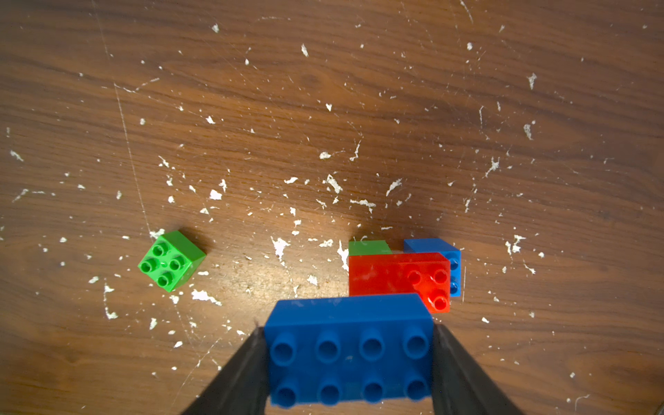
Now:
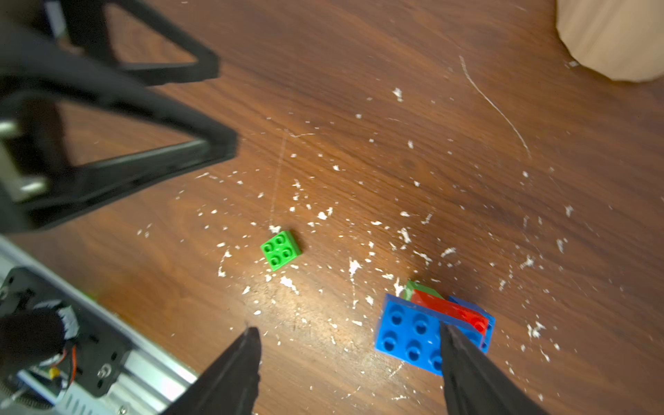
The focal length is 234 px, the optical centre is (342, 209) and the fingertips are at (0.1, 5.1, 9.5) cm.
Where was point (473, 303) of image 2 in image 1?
[437, 239]
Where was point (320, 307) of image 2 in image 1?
[254, 310]
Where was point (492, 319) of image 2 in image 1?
[461, 253]
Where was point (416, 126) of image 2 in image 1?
[304, 18]
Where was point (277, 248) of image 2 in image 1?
[161, 261]
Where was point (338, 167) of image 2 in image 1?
[213, 119]
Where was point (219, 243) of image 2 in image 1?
[90, 279]
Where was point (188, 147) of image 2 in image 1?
out of view
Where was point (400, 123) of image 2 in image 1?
[281, 21]
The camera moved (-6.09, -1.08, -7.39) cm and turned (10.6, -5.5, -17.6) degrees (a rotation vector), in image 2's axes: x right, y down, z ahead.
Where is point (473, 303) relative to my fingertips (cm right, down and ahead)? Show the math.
In image 1: (437, 239)
Lens distortion: small
Corrected for the turn = (437, 239) rotated by (-10.6, 5.5, 17.6) degrees = (448, 321)
Parallax in x = 448 - 473 = -25 px
Pixels from centre = 448 - 342 = 106 px
Depth = (focal length * move right - pixels from centre * move ahead) / parallax = (234 * (-6.09) - 106 * (-7.39)) / (-25) = (-1425.06 - (-783.34)) / (-25) = -641.72 / (-25) = 25.7 cm
Right of the camera ≈ 14.4 cm
Down from the camera ≈ 9.6 cm
From the fingertips = (right, down, depth) - fingertips = (14.4, 9.6, 25.7) - (0.1, 5.1, 9.5) = (14.3, 4.5, 16.2) cm
Would closing now pinch that exact spot? no
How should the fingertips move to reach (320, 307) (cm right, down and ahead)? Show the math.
In image 1: (254, 310)
Lens distortion: small
Corrected for the turn = (254, 310) rotated by (-10.6, 5.5, 17.6) degrees = (238, 329)
Parallax in x = 238 - 320 = -82 px
Pixels from centre = 238 - 342 = -104 px
Depth = (focal length * move right - pixels from centre * move ahead) / parallax = (234 * (-6.09) - (-104) * (-7.39)) / (-82) = (-1425.06 - 768.56) / (-82) = -2193.62 / (-82) = 26.8 cm
Right of the camera ≈ -2.6 cm
Down from the camera ≈ 10.5 cm
From the fingertips = (right, down, depth) - fingertips = (-2.6, 10.5, 26.8) - (0.1, 5.1, 9.5) = (-2.7, 5.4, 17.3) cm
Would closing now pinch that exact spot? no
